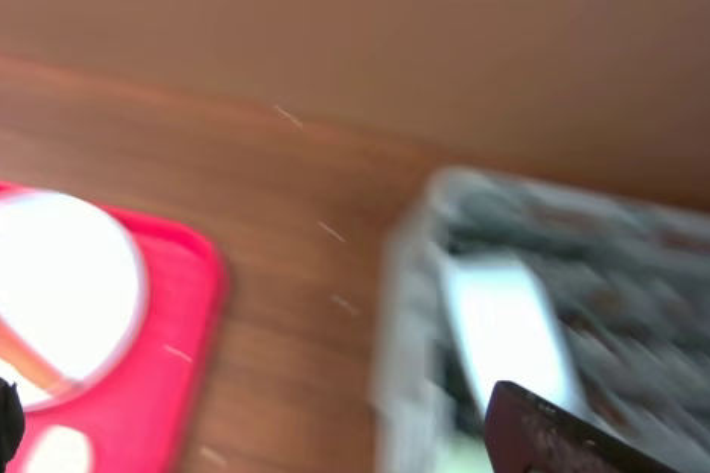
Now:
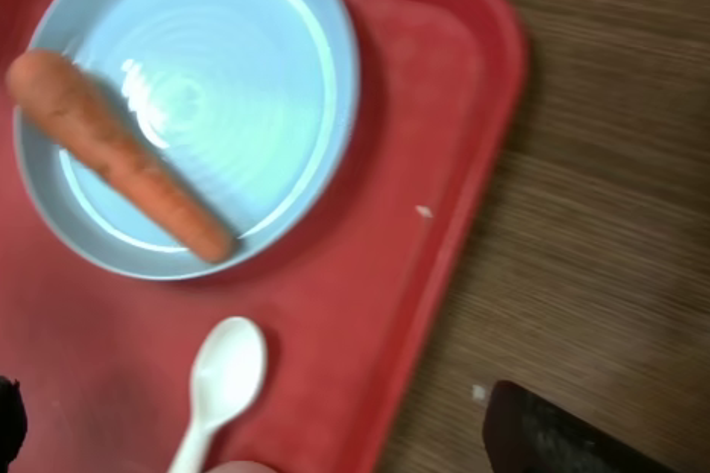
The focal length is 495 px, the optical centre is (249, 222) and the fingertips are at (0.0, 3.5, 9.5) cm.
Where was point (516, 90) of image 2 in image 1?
[220, 287]
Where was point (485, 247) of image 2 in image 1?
[218, 372]
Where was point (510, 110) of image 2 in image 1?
[218, 296]
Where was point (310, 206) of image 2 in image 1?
[117, 353]
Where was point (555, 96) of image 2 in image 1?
[244, 290]
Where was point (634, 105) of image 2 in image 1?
[279, 293]
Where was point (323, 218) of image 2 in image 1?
[125, 361]
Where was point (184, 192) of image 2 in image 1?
[32, 350]
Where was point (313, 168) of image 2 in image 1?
[122, 332]
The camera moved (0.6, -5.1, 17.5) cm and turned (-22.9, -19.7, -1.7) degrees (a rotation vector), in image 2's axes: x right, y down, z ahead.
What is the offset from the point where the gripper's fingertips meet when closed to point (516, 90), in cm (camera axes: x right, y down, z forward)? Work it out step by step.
Same point in image 1: (220, 287)
Lens distortion: small
Without the rotation = (220, 287) rotated by (22.9, 19.7, 1.7) degrees = (399, 84)
Parallax in x = 399 - 516 = -117 px
Pixels from centre = 399 - 249 = 150 px
Depth = (focal length * move right - pixels from centre * move ahead) / parallax = (495 * 0.6 - 150 * 17.5) / (-117) = (297 - 2625) / (-117) = -2328 / (-117) = 19.9 cm
Right of the camera = (x - centre x) * depth / focal length = (516 - 249) * 19.9 / 495 = 10.7 cm
Down from the camera = (y - centre y) * depth / focal length = (90 - 222) * 19.9 / 495 = -5.3 cm
Offset = (right, down, depth) - fingertips = (10.7, -5.3, 19.9) - (0.0, 3.5, 9.5) = (10.7, -8.8, 10.4) cm
Is that point where the fingertips would close? no
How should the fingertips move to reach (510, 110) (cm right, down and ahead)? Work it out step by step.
Same point in image 1: (218, 296)
Lens distortion: small
Without the rotation = (218, 296) rotated by (22.9, 19.7, 1.7) degrees = (396, 93)
Parallax in x = 396 - 510 = -114 px
Pixels from centre = 396 - 249 = 147 px
Depth = (focal length * move right - pixels from centre * move ahead) / parallax = (495 * 0.6 - 147 * 17.5) / (-114) = (297 - 2572.5) / (-114) = -2275.5 / (-114) = 20.0 cm
Right of the camera = (x - centre x) * depth / focal length = (510 - 249) * 20.0 / 495 = 10.5 cm
Down from the camera = (y - centre y) * depth / focal length = (110 - 222) * 20.0 / 495 = -4.5 cm
Offset = (right, down, depth) - fingertips = (10.5, -4.5, 20.0) - (0.0, 3.5, 9.5) = (10.5, -8.0, 10.5) cm
Is that point where the fingertips would close? no
